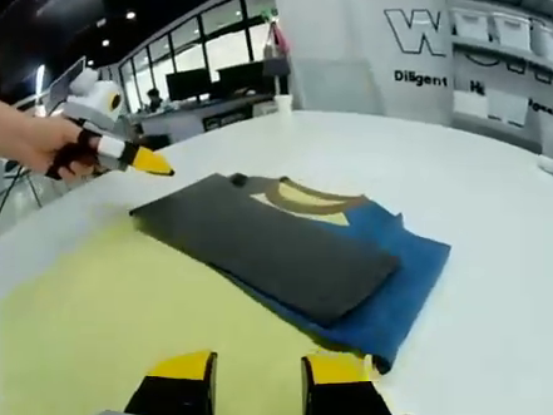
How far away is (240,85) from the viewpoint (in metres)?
2.886

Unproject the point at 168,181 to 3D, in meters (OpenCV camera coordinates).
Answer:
(-0.199, -0.052, 0.464)

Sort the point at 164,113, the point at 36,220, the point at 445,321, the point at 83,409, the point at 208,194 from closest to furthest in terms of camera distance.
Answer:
the point at 83,409
the point at 445,321
the point at 208,194
the point at 36,220
the point at 164,113

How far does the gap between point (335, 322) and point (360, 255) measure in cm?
7.4

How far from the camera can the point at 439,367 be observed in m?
0.120

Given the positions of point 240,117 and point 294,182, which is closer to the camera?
point 294,182

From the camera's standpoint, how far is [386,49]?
2.010 metres

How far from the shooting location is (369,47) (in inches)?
81.54

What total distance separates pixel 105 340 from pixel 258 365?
0.124 m

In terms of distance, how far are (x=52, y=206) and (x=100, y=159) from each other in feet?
1.235

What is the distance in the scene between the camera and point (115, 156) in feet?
0.896

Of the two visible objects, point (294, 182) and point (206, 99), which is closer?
point (294, 182)

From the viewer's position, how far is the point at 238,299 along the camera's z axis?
0.194 metres

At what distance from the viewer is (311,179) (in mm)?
390

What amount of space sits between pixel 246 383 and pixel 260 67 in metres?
3.406

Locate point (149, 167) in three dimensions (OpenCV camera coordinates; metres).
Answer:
(-0.153, -0.052, 0.297)

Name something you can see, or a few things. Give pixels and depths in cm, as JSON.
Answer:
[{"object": "garment", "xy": [409, 281], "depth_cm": 18.0}, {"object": "template", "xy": [270, 248], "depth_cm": 23.9}]

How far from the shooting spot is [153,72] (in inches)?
184.28
